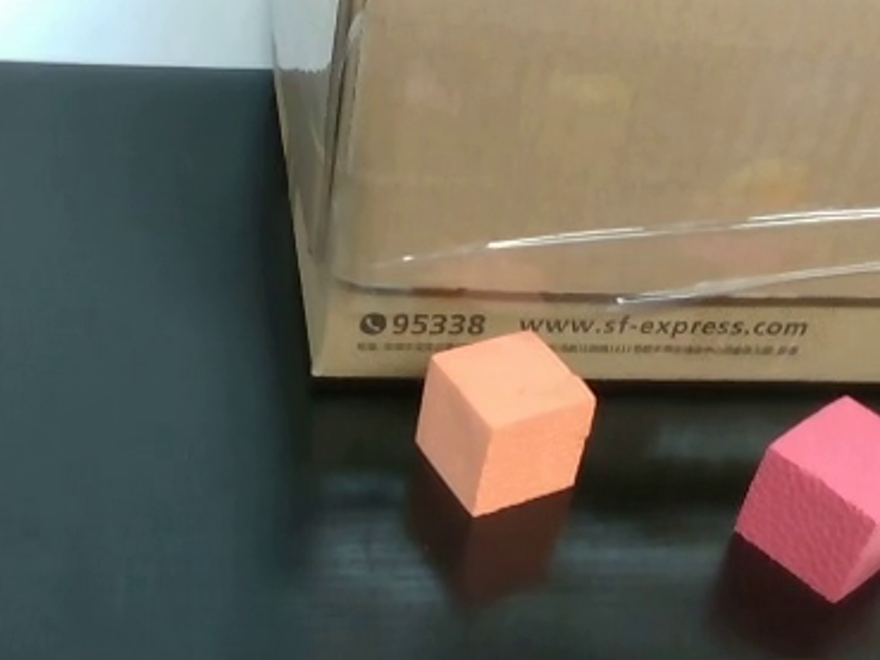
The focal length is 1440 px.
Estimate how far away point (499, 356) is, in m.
0.422
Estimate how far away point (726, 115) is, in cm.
39.3
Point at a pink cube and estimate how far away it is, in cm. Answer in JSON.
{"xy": [845, 484], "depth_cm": 39.1}
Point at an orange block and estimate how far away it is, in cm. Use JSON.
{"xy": [506, 418], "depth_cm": 40.1}
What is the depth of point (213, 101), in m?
0.591
